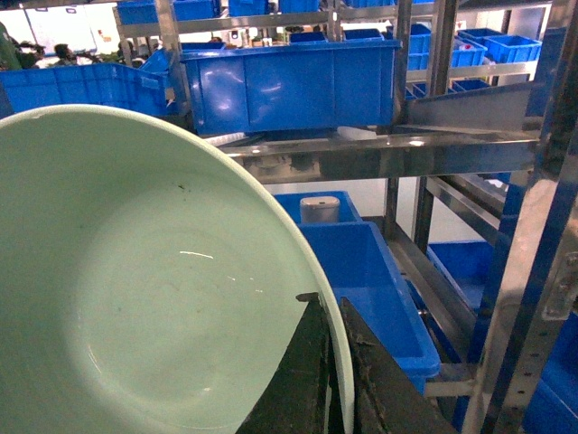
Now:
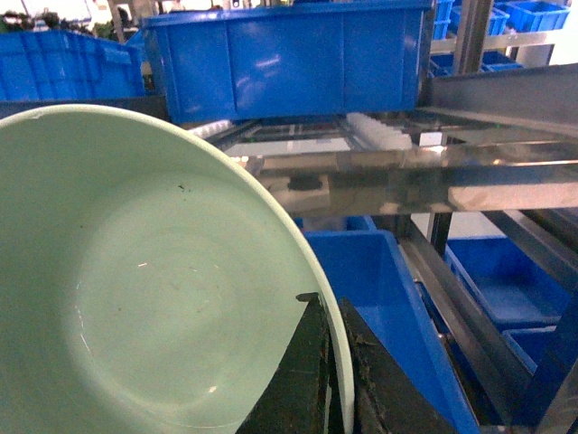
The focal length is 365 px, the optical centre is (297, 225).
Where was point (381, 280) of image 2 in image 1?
[367, 263]
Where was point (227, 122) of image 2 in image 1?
[241, 134]
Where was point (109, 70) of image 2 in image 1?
[143, 93]
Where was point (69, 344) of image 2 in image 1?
moved
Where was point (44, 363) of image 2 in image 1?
moved
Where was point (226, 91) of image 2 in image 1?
[242, 110]
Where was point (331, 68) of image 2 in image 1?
[325, 92]
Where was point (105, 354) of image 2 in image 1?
moved
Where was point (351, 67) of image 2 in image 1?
[340, 91]
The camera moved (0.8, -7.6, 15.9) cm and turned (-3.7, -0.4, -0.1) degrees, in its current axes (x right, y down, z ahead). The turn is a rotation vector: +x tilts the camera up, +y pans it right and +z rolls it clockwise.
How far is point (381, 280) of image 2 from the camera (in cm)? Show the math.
Match in image 1: (367, 263)
Lens distortion: small
Corrected for the turn = (367, 263) rotated by (3.7, 0.4, 0.1) degrees = (369, 239)
Disparity in y = 239 - 280 = -41 px
Pixels from centre = 239 - 225 = 14 px
Depth = (focal length * move down - pixels from centre * move ahead) / disparity = (365 * (-7.6) - 14 * 15.9) / (-41) = (-2774 - 222.6) / (-41) = -2996.6 / (-41) = 73.1 cm
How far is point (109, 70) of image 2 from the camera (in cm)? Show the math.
Match in image 1: (143, 93)
Lens distortion: small
Corrected for the turn = (143, 93) rotated by (3.7, 0.4, 0.1) degrees = (142, 66)
Disparity in x = 142 - 109 = 33 px
Pixels from centre = 142 - 297 = -155 px
Depth = (focal length * move right - pixels from centre * move ahead) / disparity = (365 * 0.8 - (-155) * 15.9) / 33 = (292 - (-2464.5)) / 33 = 2756.5 / 33 = 83.5 cm
